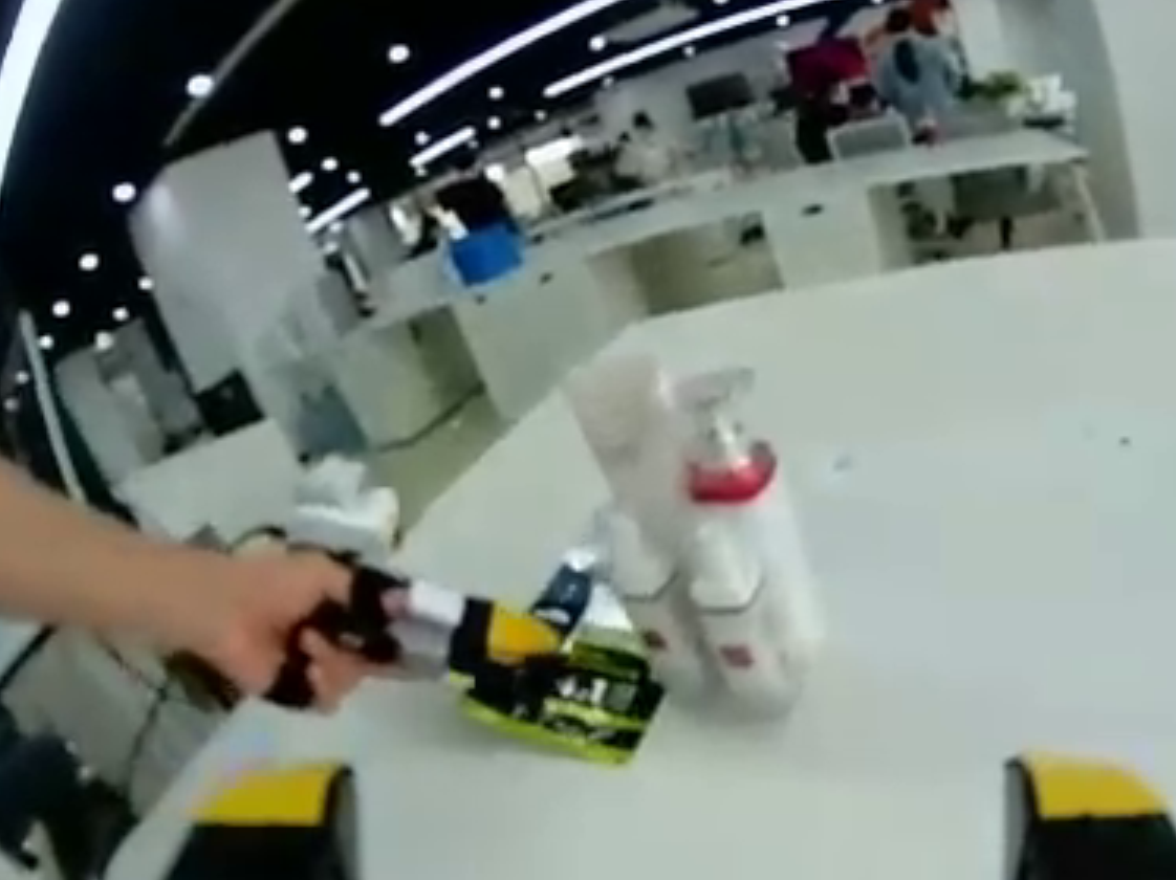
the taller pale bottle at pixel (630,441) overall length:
9.0 centimeters.
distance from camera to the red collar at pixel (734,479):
29.1 centimeters.
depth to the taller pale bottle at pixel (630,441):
31.3 centimeters.
